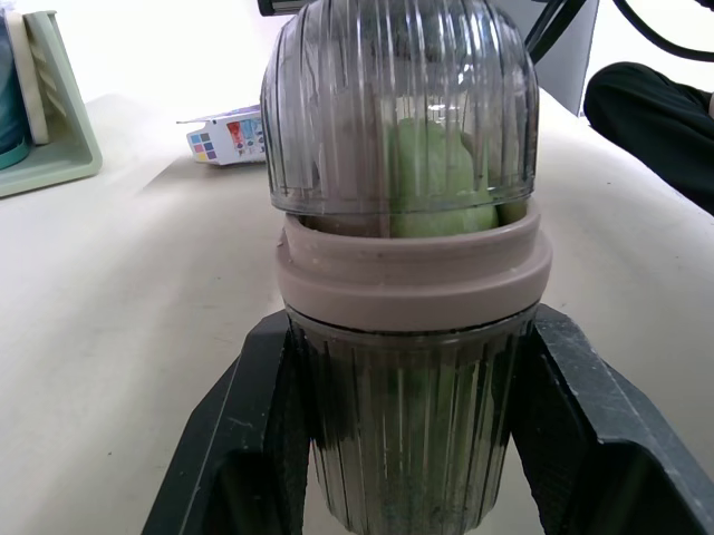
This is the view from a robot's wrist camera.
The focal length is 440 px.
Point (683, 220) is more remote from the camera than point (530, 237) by 0.16 m.
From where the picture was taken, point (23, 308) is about 0.22 m away.
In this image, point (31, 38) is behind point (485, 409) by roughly 0.30 m.
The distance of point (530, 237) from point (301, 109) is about 0.04 m.
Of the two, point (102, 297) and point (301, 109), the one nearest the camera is point (301, 109).
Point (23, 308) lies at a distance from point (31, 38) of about 0.29 m.
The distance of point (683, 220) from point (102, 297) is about 0.30 m.
